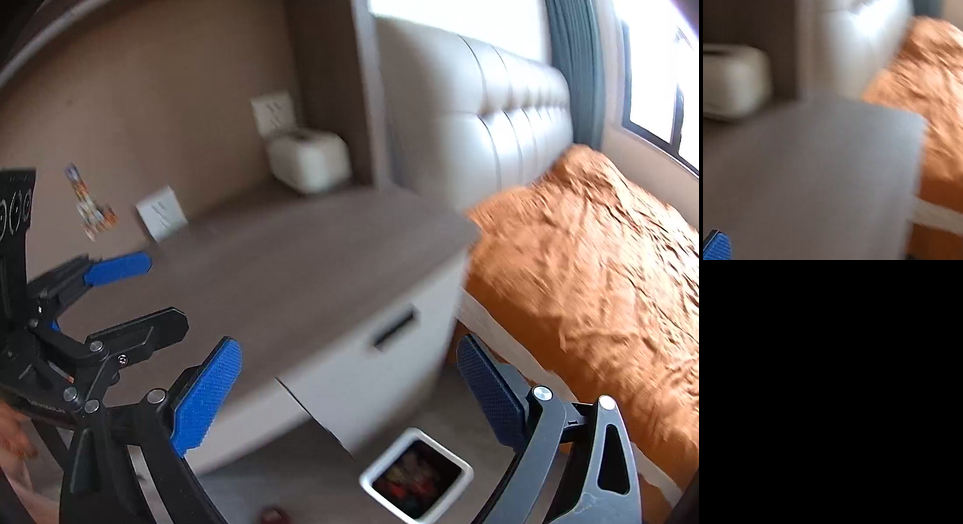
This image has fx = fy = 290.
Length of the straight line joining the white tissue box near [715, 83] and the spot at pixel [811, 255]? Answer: 279 millimeters.
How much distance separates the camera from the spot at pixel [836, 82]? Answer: 741 millimeters.
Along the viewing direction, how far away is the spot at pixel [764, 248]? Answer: 249 millimeters.
